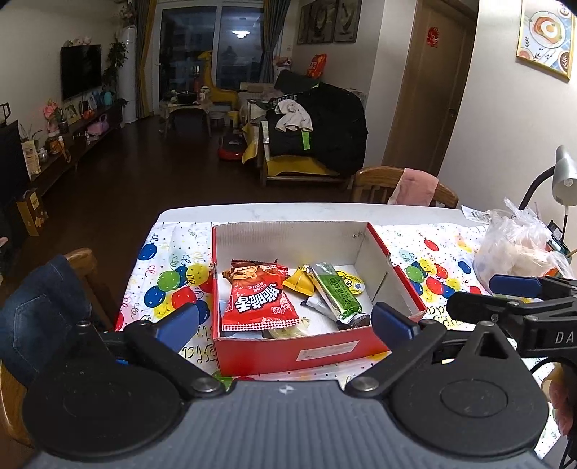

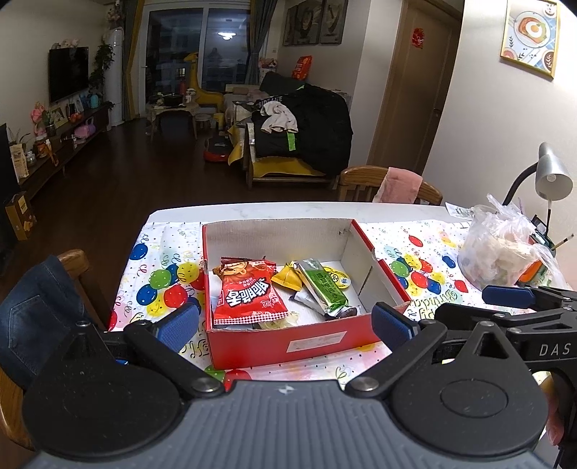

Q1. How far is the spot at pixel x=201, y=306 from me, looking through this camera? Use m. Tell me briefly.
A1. About 0.431 metres from the camera.

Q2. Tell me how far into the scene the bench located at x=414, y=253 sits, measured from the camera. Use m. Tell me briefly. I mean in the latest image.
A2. 0.629 metres, roughly.

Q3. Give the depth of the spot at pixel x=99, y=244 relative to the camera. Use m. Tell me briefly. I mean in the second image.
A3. Depth: 1.500 metres.

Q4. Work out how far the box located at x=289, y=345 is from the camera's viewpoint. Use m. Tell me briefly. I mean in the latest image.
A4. Maybe 0.330 metres.

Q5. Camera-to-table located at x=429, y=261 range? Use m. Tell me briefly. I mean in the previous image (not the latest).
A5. 0.585 metres or so.

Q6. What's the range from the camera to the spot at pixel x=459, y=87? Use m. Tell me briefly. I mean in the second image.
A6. About 0.993 metres from the camera.

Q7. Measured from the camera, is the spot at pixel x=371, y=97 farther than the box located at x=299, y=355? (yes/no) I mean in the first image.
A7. Yes.

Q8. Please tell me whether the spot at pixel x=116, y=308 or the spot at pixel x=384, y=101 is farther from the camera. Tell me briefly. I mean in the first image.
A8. I'd go with the spot at pixel x=384, y=101.

